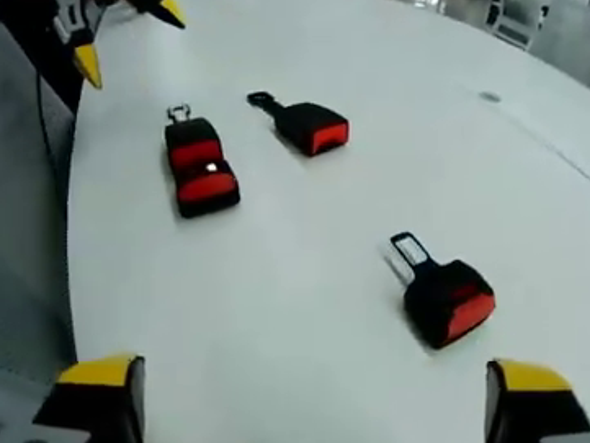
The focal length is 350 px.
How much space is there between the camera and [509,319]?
0.672ft

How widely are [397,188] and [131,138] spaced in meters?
0.291

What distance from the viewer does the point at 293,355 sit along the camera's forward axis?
0.192m

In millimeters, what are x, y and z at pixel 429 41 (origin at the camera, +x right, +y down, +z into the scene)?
(322, -430, 705)

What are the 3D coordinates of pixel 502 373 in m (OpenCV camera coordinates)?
(0.067, 0.050, 0.089)

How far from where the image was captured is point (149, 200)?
282 mm

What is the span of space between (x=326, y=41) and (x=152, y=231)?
0.550 meters

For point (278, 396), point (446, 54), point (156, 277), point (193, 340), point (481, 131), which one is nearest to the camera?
point (278, 396)

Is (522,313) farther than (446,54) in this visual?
No

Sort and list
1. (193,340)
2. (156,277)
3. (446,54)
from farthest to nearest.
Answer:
(446,54) > (156,277) > (193,340)

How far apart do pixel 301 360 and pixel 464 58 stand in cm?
72.7

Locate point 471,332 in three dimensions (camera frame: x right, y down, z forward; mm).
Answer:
(117, 75, 200)

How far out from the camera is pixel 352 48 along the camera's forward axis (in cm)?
60.0

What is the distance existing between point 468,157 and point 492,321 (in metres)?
0.205

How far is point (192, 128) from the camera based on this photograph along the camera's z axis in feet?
1.006

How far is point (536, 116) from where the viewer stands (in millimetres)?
449

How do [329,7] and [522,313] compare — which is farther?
[329,7]

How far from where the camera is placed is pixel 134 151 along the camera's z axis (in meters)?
0.336

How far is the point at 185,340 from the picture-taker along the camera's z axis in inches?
7.67

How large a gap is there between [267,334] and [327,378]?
45 millimetres

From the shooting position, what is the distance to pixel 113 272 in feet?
0.745

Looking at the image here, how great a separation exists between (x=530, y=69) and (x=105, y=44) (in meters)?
1.070

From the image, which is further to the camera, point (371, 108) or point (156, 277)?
point (371, 108)
